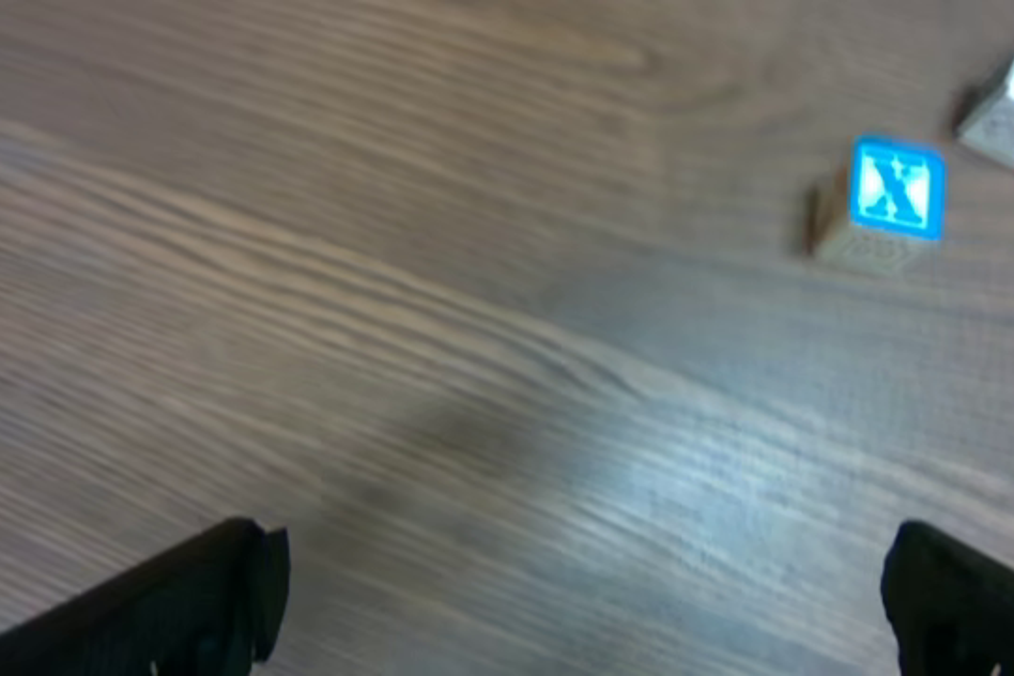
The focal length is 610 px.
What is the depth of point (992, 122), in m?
0.22
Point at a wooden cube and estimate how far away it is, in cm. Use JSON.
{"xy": [881, 203], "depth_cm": 19.8}
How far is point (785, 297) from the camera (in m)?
0.22
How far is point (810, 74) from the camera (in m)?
0.25
